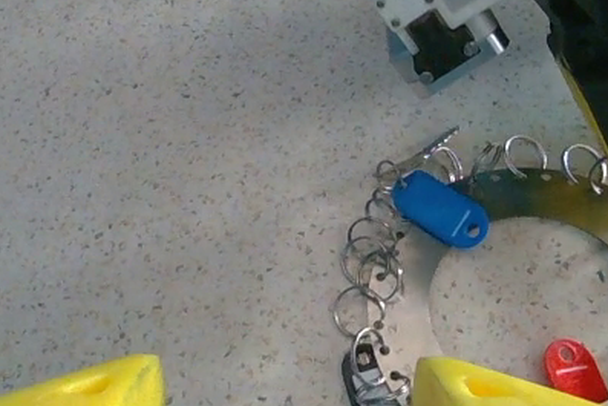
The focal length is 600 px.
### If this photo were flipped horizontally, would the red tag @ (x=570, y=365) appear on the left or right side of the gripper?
Left.

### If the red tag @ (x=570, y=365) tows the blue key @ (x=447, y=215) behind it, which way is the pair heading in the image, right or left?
Right.

